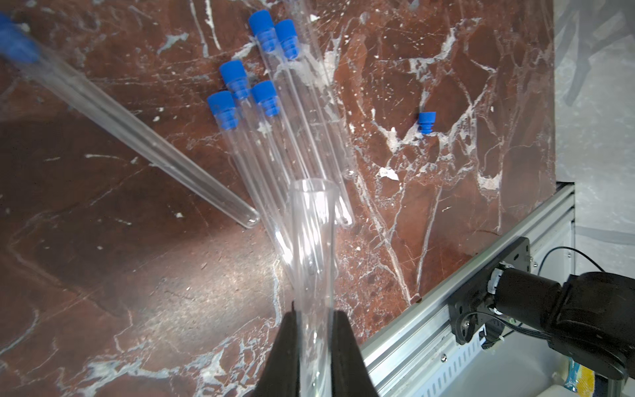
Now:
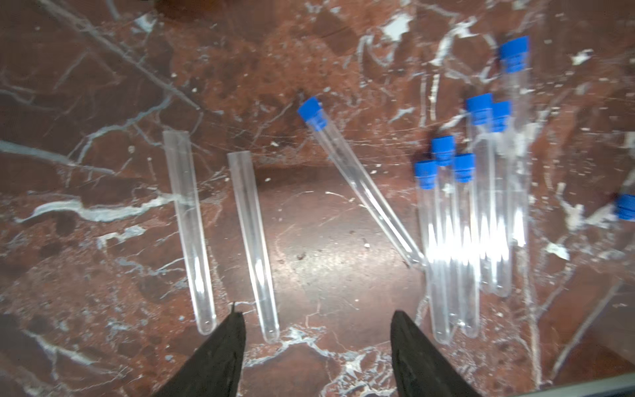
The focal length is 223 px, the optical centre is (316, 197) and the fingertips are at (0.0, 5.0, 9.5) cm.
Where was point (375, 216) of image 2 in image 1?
[176, 176]
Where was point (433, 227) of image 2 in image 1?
[260, 174]
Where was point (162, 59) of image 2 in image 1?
out of view
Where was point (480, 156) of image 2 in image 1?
[286, 88]
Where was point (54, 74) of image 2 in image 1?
out of view
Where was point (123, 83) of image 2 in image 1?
out of view
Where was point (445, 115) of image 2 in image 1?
[234, 44]
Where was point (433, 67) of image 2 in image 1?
out of view
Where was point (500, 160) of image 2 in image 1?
[309, 91]
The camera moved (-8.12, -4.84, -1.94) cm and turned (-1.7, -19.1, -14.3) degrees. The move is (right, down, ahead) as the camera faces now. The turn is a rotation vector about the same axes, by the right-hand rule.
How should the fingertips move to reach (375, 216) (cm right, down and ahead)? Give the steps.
Match in image 1: (176, 176)
Lens distortion: small
With the camera's turn undone = (176, 176) rotated by (1.7, 19.1, 14.3) degrees = (272, 151)
Parallax in x = 272 − 375 = -103 px
Pixels from centre = 272 − 316 = -44 px
Depth = (focal length × move right − pixels from centre × move ahead) ÷ parallax = (223 × (-8.12) − (-44) × (-1.94)) ÷ (-103) = (-1810.76 − 85.36) ÷ (-103) = -1896.12 ÷ (-103) = 18.4 cm
Right of the camera = (x − centre x) × depth ÷ focal length = (375 − 316) × 18.4 ÷ 223 = 4.9 cm
Down from the camera = (y − centre y) × depth ÷ focal length = (216 − 197) × 18.4 ÷ 223 = 1.6 cm
Offset = (right, down, depth) − fingertips = (4.9, 1.6, 18.4) − (0.0, 5.0, 9.5) = (4.9, -3.4, 8.9) cm
Would closing now pinch that exact spot? no
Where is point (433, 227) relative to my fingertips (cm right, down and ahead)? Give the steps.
Match in image 1: (260, 174)
Lens distortion: small
With the camera's turn undone = (260, 174) rotated by (1.7, 19.1, 14.3) degrees = (343, 164)
Parallax in x = 343 − 433 = -90 px
Pixels from centre = 343 − 316 = 27 px
Depth = (focal length × move right − pixels from centre × move ahead) ÷ parallax = (223 × (-8.12) − 27 × (-1.94)) ÷ (-90) = (-1810.76 − (-52.38)) ÷ (-90) = -1758.38 ÷ (-90) = 19.5 cm
Right of the camera = (x − centre x) × depth ÷ focal length = (433 − 316) × 19.5 ÷ 223 = 10.2 cm
Down from the camera = (y − centre y) × depth ÷ focal length = (227 − 197) × 19.5 ÷ 223 = 2.6 cm
Offset = (right, down, depth) − fingertips = (10.2, 2.6, 19.5) − (0.0, 5.0, 9.5) = (10.2, -2.4, 10.0) cm
Would closing now pinch that exact spot? no
